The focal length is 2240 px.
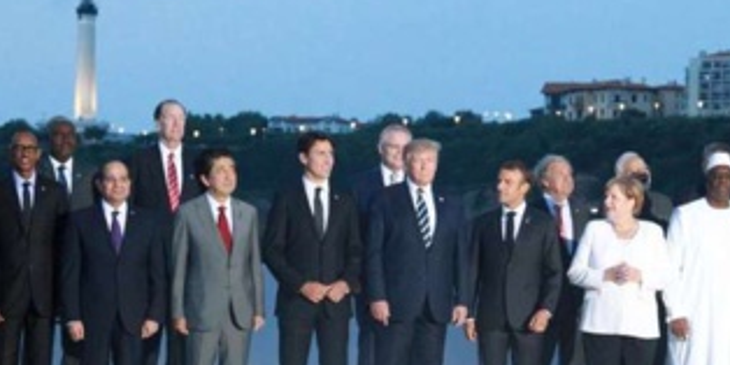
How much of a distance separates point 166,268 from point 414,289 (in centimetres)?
122

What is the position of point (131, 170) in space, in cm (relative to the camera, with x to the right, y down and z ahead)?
(-118, -6, 1139)

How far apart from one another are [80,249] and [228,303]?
0.75 meters

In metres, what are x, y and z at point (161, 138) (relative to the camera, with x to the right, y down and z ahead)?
(-1.03, -0.22, 11.34)

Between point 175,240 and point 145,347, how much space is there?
897mm

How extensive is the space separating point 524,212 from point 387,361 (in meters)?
0.99

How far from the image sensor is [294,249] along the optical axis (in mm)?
10743

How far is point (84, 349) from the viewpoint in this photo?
10541mm

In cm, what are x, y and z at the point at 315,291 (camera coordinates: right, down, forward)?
(-24, 52, 1063)

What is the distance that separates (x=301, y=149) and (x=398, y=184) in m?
0.52

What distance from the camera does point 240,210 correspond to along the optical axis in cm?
1052

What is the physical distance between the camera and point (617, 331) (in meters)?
10.8

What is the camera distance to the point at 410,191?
10897mm

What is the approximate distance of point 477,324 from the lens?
36.2 feet

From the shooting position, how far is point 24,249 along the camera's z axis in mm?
10626

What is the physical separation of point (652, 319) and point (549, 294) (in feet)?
1.70

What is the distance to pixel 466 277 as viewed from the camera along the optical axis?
1095 cm

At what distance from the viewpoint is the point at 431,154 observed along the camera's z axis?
1065 centimetres
